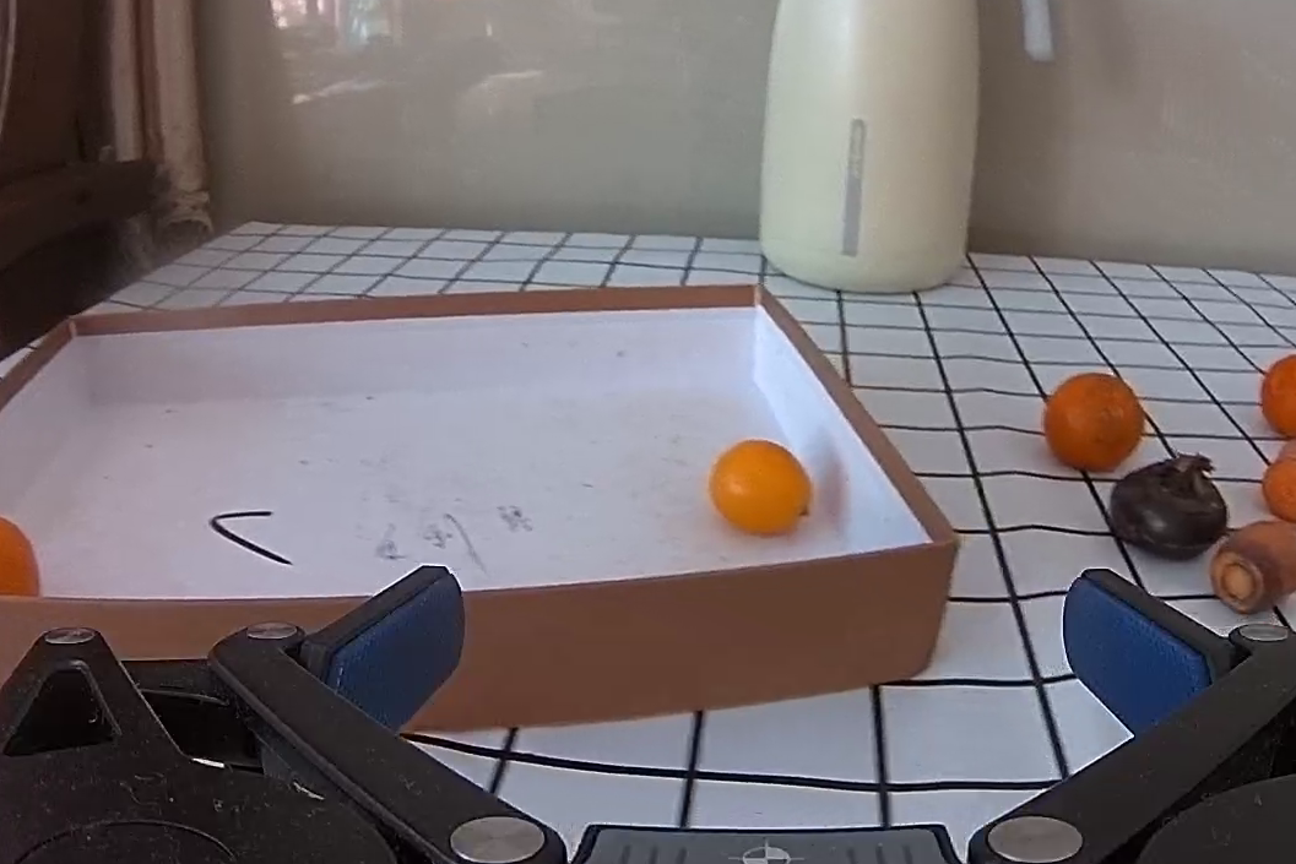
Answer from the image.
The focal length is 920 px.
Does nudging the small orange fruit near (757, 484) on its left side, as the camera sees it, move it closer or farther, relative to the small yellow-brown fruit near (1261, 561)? closer
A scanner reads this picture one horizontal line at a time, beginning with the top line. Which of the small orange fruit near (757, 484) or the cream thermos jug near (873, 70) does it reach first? the cream thermos jug
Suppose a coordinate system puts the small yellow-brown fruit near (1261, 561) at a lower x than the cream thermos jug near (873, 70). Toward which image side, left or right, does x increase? left
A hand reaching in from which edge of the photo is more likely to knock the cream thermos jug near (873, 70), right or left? right
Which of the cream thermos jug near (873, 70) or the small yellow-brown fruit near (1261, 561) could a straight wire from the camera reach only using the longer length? the cream thermos jug
